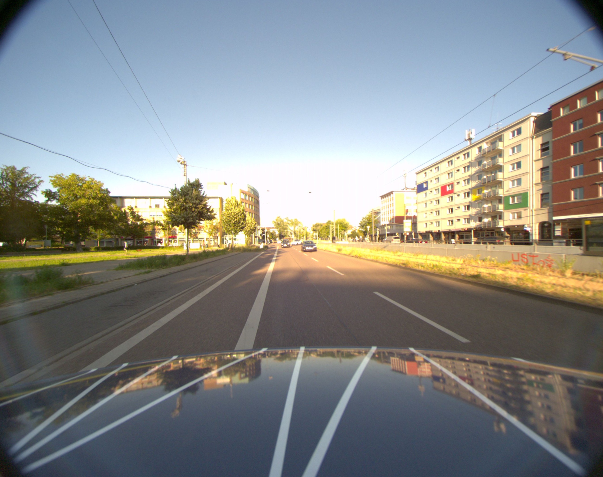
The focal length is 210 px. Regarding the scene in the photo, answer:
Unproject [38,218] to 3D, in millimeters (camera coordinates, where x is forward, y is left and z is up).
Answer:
(37238, 46512, 3980)

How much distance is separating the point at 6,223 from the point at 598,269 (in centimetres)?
6472

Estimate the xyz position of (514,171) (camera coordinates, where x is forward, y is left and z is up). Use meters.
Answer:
(36.15, -36.12, 11.89)

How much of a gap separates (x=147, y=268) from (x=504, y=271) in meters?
17.1

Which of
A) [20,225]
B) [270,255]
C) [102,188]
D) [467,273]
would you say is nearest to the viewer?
[467,273]

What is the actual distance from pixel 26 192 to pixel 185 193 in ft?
131

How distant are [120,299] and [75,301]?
0.96 meters

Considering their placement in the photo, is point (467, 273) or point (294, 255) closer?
point (467, 273)

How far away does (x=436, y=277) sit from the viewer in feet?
25.1

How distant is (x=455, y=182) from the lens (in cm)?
4865

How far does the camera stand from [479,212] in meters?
42.8

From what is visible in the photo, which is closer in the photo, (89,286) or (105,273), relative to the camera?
(89,286)

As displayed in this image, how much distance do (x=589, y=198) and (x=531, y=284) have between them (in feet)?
126

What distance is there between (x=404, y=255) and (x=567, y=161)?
33.6 metres

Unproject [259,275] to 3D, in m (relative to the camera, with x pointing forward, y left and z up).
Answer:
(10.40, 2.11, -1.69)

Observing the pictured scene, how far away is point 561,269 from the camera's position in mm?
7254

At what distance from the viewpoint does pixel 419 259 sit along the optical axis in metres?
13.9

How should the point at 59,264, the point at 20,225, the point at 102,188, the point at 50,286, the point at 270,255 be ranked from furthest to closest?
the point at 102,188 > the point at 20,225 > the point at 270,255 > the point at 59,264 > the point at 50,286

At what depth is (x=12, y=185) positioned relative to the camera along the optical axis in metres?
33.3

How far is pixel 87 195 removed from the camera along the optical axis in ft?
126

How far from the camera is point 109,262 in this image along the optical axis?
15.7 metres

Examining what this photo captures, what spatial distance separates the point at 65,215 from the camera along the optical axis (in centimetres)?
3870

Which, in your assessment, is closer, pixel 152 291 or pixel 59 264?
pixel 152 291
